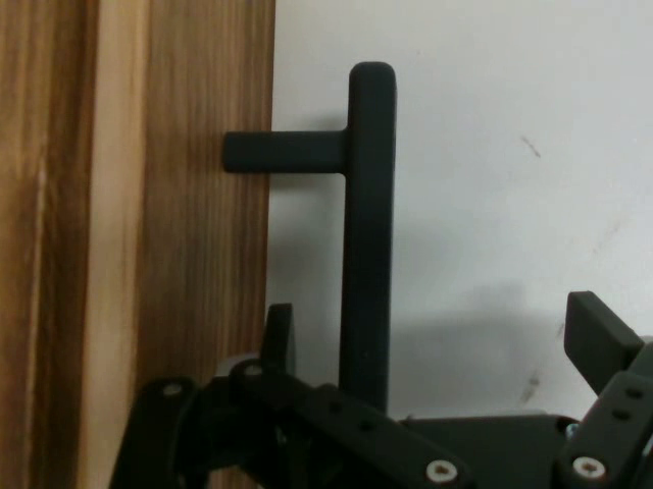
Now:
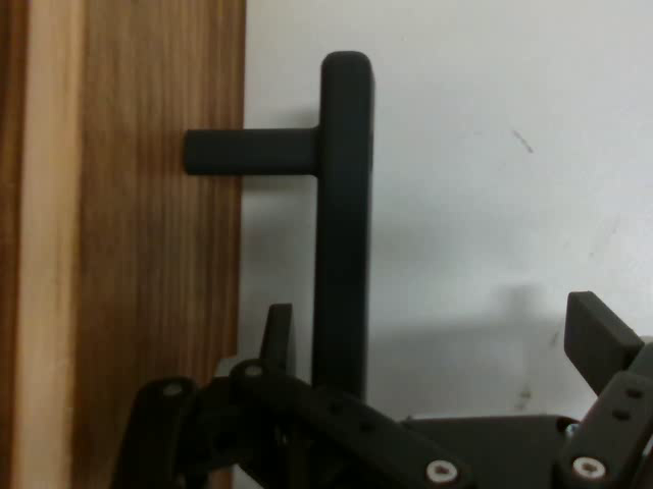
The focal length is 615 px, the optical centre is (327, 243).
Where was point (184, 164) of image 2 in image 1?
[223, 162]
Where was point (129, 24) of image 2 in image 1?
[183, 36]
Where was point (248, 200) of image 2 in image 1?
[274, 198]
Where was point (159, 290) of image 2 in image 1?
[202, 276]
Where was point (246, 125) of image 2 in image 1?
[274, 128]
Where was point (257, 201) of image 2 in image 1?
[285, 197]
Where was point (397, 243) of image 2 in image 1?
[413, 241]
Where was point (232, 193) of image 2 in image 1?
[261, 189]
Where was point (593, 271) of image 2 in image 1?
[596, 268]
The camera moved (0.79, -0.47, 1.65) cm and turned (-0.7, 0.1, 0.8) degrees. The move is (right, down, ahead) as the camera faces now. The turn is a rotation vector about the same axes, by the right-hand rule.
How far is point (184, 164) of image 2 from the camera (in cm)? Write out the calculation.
In image 1: (223, 162)
Lens distortion: small
With the camera's turn undone = (223, 162) rotated by (0.7, -0.1, -0.8) degrees = (221, 156)
Shift in x = 221 − 184 = 37 px
Pixels from centre = 221 − 327 = -106 px
Depth = (focal length × move right − pixels from centre × move ahead) / shift = (615 × 0.79 − (-106) × 1.65) / 37 = (485.85 − (-174.9)) / 37 = 660.75 / 37 = 17.9 cm
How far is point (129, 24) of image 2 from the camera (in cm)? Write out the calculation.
In image 1: (183, 36)
Lens distortion: small
With the camera's turn undone = (183, 36) rotated by (0.7, -0.1, -0.8) degrees = (178, 30)
Shift in x = 178 − 129 = 49 px
Pixels from centre = 178 − 327 = -149 px
Depth = (focal length × move right − pixels from centre × move ahead) / shift = (615 × 0.79 − (-149) × 1.65) / 49 = (485.85 − (-245.85)) / 49 = 731.7 / 49 = 14.9 cm
